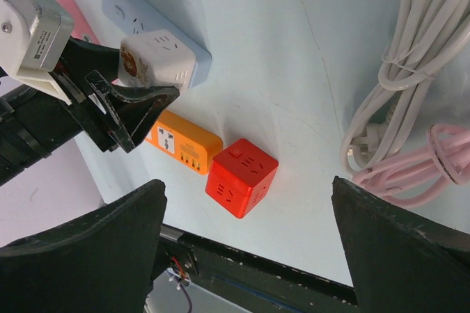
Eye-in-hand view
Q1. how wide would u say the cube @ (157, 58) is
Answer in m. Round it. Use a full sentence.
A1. The real width of the cube @ (157, 58) is roughly 0.08 meters.

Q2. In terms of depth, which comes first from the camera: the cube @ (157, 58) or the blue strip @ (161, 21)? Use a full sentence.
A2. For the cube @ (157, 58) versus the blue strip @ (161, 21), closer to the camera is the cube.

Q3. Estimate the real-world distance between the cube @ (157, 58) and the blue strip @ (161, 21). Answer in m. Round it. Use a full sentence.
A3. The distance of the cube @ (157, 58) from the blue strip @ (161, 21) is about 0.08 meters.

